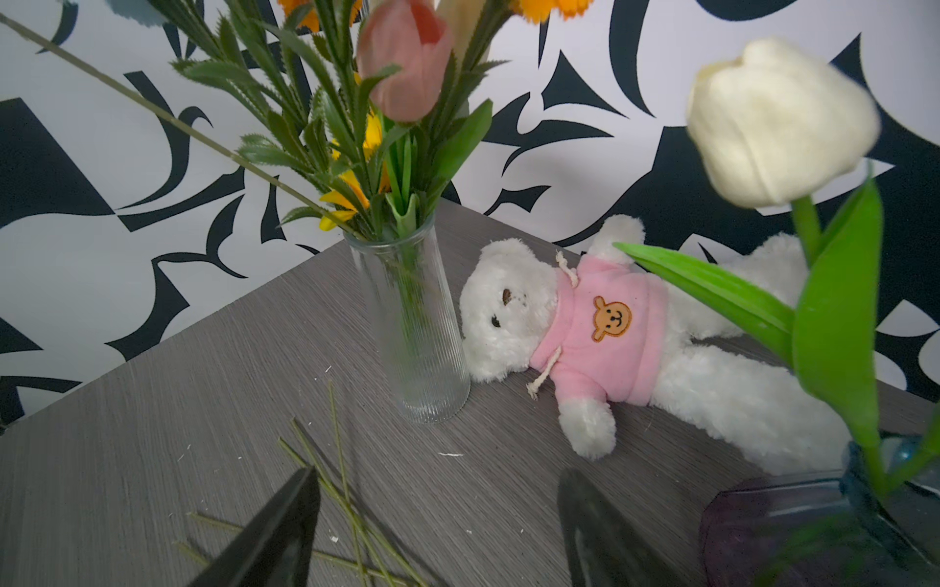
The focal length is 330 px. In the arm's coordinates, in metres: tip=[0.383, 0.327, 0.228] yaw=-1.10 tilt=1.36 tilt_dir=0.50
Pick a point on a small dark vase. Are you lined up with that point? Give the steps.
Small dark vase: pixel (813, 508)
Spot straight below the gripper: below the picture
Error right in the picture ~ 0.161 m
Error up in the picture ~ 0.023 m
Picture right, in the arm's axes = (cos(yaw), sin(yaw)) = (cos(-1.10), sin(-1.10)) = (0.454, -0.891)
Picture up, in the arm's axes = (-sin(yaw), cos(yaw)) = (0.891, 0.454)
Move = error right * picture right + error up * picture up = 0.161 * (0.454, -0.891) + 0.023 * (0.891, 0.454) = (0.094, -0.133) m
New position = tip + move = (0.383, 0.327) + (0.094, -0.133) = (0.477, 0.194) m
Distance to move = sqrt(0.094**2 + (-0.133)**2) = 0.163 m
Lined up (within 0.02 m)? 0.163 >= 0.02, so no
